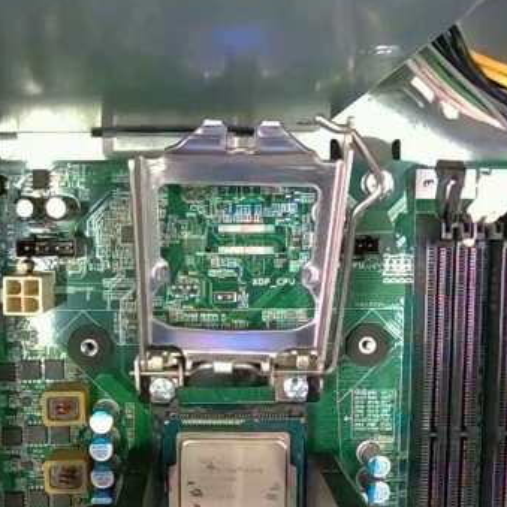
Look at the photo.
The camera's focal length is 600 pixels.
the white connector grasp width - 1.3 centimeters
the cpu camera depth - 15.7 centimeters
camera range to the white connector - 14.8 centimeters
